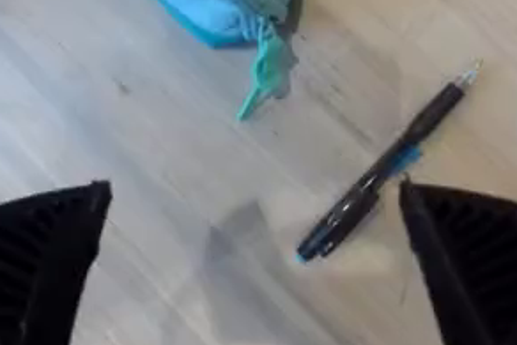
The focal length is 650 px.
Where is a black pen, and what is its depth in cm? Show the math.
Pixel: (351, 209)
Edge pixels: (303, 262), (479, 70)
Span in the image = √((479 − 303)² + (262 − 70)²) = 260 px
Physical span ≈ 14.5 cm
Depth = focal length × physical span ÷ span in the image = 650 × 14.5 ÷ 260 = 36.2 cm
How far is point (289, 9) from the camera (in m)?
0.379
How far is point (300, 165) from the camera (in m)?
0.374
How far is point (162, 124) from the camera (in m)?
0.387
